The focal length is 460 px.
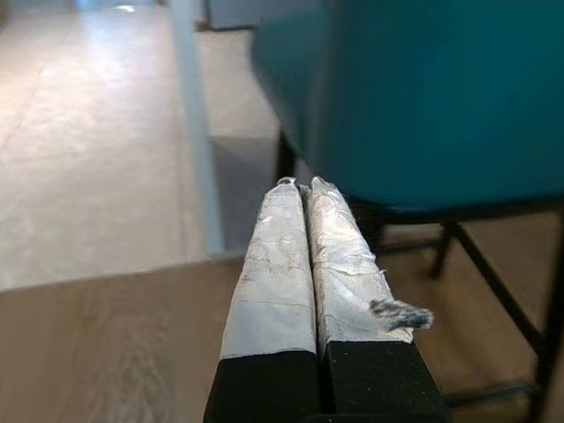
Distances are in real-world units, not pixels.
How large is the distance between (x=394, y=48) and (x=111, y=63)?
2046mm

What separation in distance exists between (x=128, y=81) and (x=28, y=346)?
130.9 cm

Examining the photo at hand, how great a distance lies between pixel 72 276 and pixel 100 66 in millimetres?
1315

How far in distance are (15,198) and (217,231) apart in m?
0.66

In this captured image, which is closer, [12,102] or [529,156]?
[529,156]

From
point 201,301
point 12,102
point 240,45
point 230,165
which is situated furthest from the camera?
point 240,45

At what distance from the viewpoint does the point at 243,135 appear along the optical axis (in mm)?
1555

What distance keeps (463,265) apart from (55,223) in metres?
1.05

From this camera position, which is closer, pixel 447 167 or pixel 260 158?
pixel 447 167

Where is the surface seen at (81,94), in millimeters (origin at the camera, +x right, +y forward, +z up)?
(-818, 1821, 476)

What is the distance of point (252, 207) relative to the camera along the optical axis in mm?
1259

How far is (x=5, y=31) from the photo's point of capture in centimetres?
242.4

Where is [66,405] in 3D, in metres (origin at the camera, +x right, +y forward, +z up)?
(-0.401, 0.818, -0.361)

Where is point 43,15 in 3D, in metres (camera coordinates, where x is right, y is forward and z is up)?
(-1.412, 2.636, 1.160)

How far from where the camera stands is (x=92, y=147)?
59.22 inches

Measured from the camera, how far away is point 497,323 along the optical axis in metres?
0.97

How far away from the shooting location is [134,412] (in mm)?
812

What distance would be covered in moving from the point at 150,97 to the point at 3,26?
1.37 metres

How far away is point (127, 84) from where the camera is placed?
1.89 metres

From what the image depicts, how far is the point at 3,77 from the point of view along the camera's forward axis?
6.389ft

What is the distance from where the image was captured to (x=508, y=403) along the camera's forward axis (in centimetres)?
83.7

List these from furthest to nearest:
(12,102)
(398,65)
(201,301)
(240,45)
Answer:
(240,45), (12,102), (201,301), (398,65)
